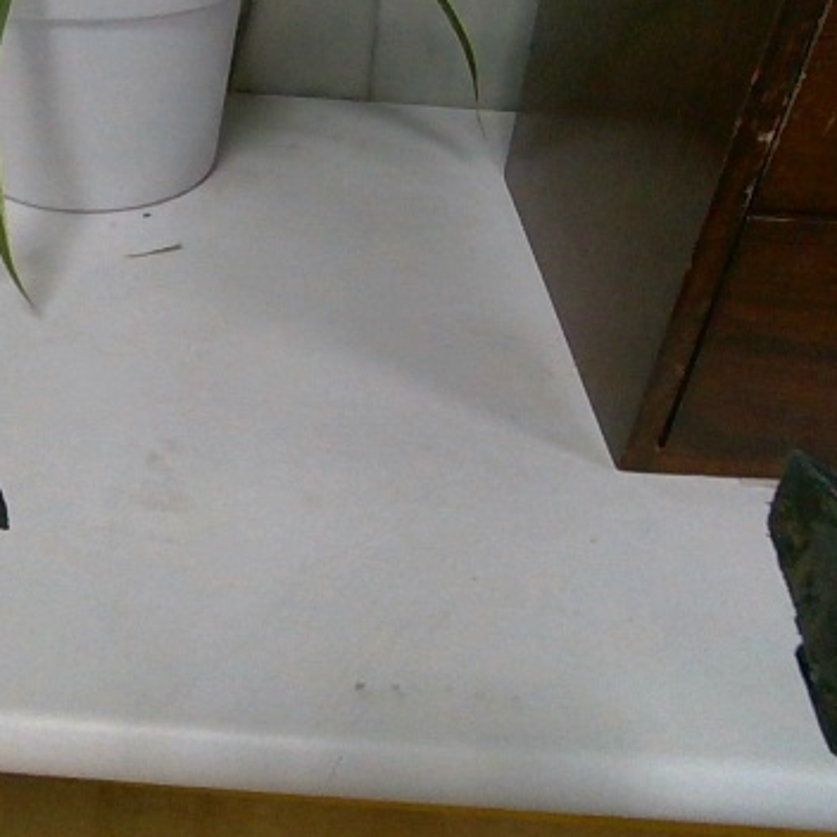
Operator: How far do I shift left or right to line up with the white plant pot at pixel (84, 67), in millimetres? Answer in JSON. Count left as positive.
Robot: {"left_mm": 105}
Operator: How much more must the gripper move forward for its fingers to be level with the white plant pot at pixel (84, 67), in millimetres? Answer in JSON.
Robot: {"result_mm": 370}
